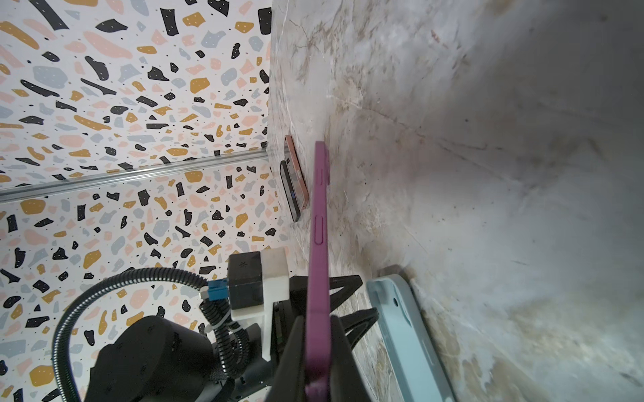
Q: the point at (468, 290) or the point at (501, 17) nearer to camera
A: point at (501, 17)
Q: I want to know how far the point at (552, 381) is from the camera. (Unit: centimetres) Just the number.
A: 10.4
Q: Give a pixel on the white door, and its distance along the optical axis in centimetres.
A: No white door visible
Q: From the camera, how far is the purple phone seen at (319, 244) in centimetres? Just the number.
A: 9.3
